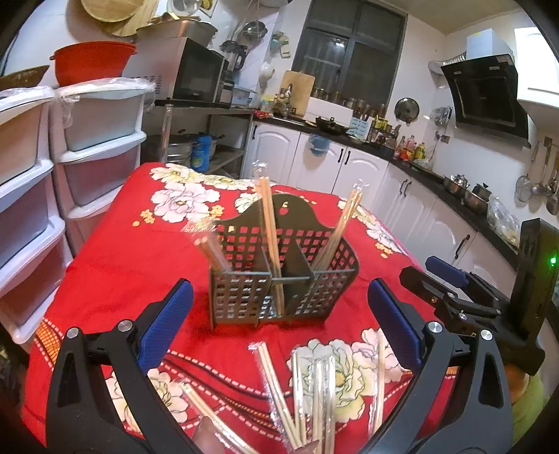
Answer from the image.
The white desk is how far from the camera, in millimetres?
The camera can't see the white desk from here.
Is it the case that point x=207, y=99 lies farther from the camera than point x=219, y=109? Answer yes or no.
No.
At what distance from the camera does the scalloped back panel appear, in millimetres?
About 270 mm.
